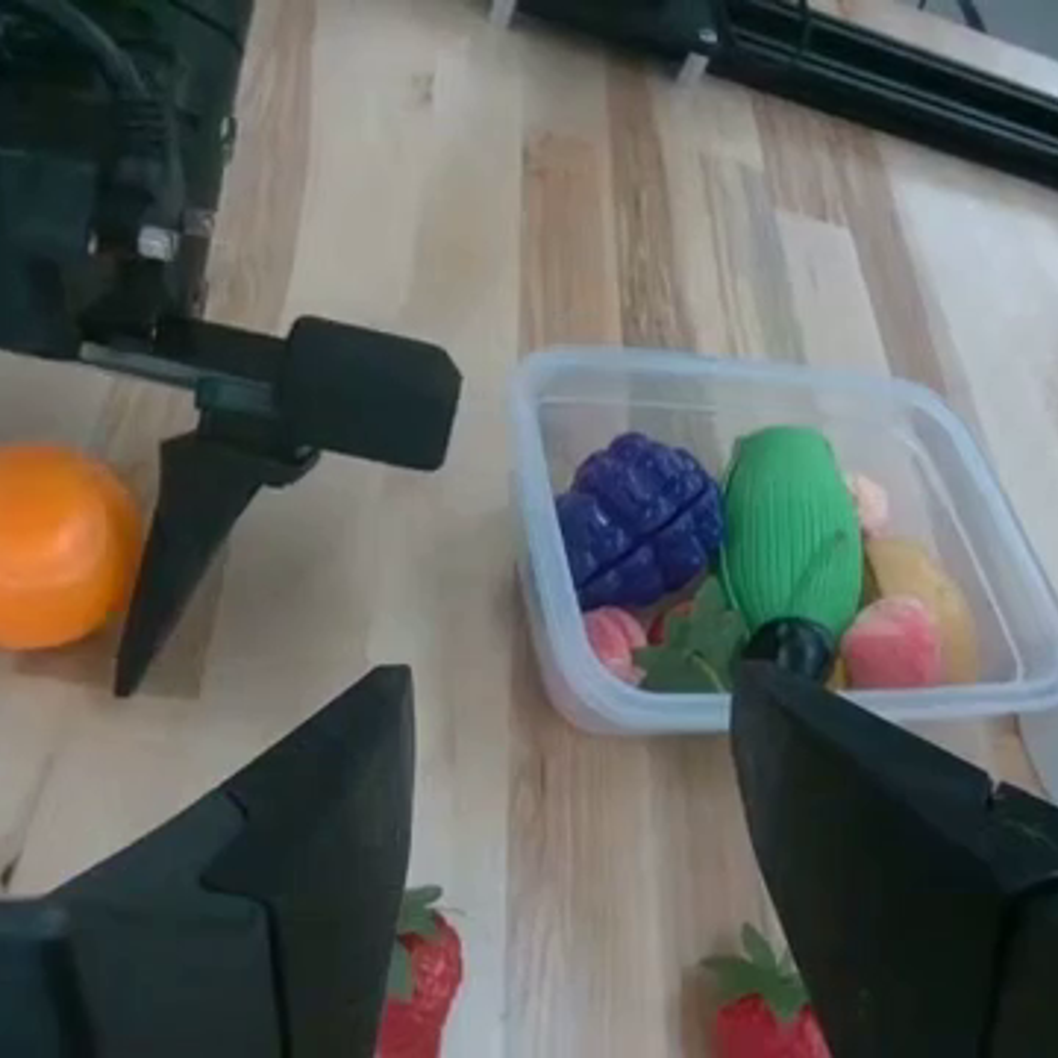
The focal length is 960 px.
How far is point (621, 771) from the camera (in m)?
0.281
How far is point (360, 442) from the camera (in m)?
0.212
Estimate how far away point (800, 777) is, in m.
0.087
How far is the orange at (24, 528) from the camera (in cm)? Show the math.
Actual span ≈ 4.8 cm
Edge pixels: (24, 445), (24, 648)
Span in pixels = 648 − 445 = 203 px
Depth = focal length × actual span / span in pixels = 960 × 4.8 / 203 = 22.7 cm
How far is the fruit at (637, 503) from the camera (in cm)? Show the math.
Actual span ≈ 5.0 cm
Edge pixels: (620, 435), (660, 594)
Span in pixels = √((660 − 620)² + (594 − 435)²) = 164 px
Depth = focal length × actual span / span in pixels = 960 × 5.0 / 164 = 29.3 cm
